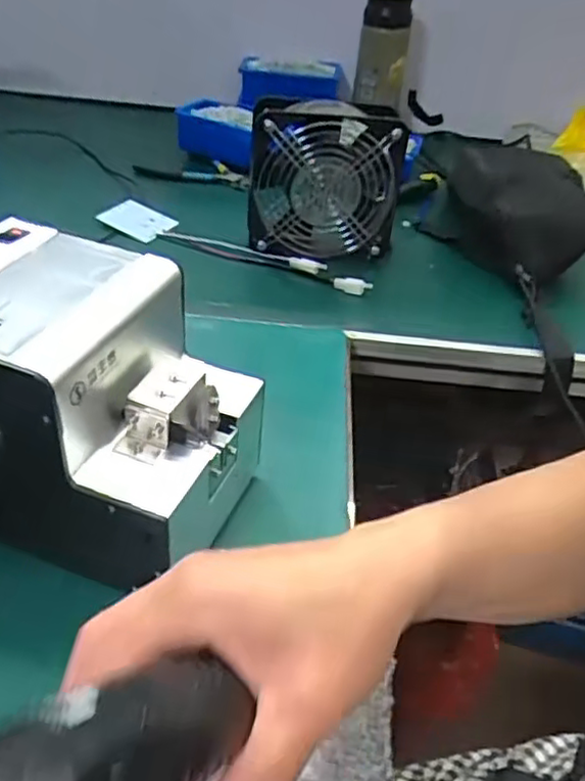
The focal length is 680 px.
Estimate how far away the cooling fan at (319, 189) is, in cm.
68.0
